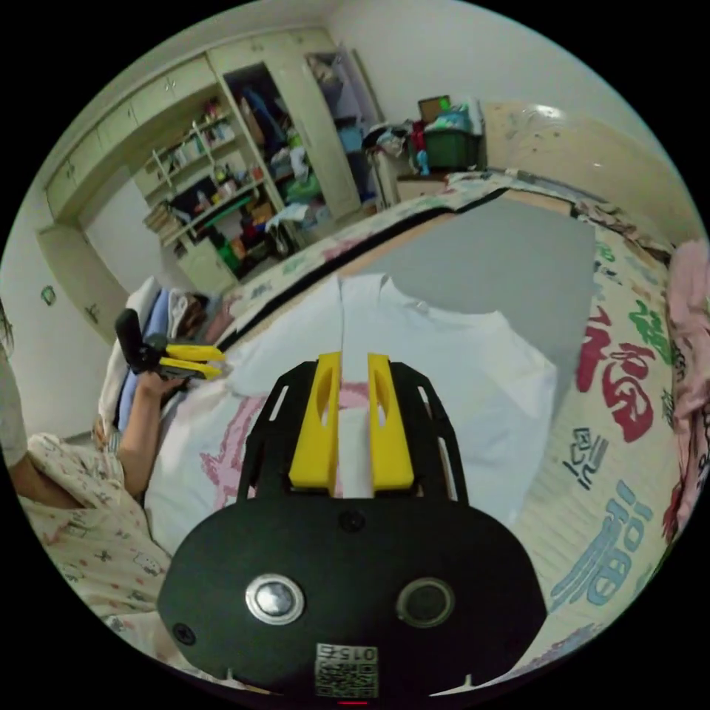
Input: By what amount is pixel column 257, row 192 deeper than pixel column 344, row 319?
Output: 1.925 m.
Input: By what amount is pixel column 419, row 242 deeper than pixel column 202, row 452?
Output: 0.314 m.
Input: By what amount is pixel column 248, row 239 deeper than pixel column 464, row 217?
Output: 2.284 m.
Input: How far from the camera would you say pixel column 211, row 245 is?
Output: 2.548 m.
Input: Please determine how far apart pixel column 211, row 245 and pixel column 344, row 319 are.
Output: 3.477 m.
